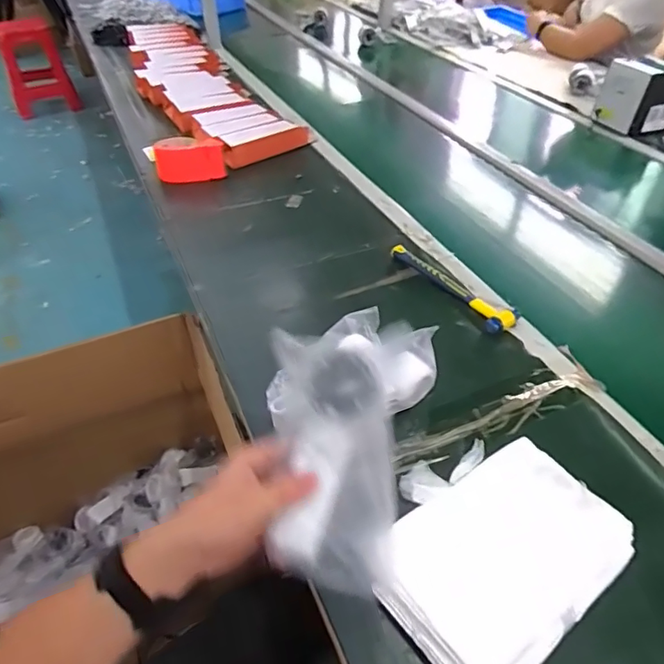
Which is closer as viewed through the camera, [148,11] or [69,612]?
[69,612]

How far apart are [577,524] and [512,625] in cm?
12.2

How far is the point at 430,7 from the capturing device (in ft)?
6.493

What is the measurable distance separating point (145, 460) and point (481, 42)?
5.720 ft

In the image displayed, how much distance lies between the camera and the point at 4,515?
3.451 feet

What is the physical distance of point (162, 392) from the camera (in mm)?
1011

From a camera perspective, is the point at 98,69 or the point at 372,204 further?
the point at 98,69

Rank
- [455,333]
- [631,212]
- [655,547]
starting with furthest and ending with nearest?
[631,212], [455,333], [655,547]

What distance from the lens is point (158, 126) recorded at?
131.5 cm

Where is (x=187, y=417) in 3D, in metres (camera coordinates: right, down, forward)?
(-0.312, 0.184, 1.093)

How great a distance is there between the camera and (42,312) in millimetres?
2150

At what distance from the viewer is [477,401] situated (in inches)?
25.76

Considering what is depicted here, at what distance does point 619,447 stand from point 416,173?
5.316 ft

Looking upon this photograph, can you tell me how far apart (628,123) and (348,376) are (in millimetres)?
1229

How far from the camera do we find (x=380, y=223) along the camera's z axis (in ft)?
3.233

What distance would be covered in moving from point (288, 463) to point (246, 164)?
91.6 cm

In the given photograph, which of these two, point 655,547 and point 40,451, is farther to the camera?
point 40,451

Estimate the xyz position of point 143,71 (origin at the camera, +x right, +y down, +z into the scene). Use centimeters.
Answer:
(-52.3, -72.1, 141.8)

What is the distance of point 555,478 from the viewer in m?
0.525

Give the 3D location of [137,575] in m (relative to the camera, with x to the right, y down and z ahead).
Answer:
(-0.148, 0.185, 0.382)

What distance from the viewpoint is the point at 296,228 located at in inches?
38.96

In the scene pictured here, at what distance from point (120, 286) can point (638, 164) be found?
6.209ft

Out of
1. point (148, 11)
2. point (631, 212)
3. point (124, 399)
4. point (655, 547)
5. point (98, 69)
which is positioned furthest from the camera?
point (631, 212)
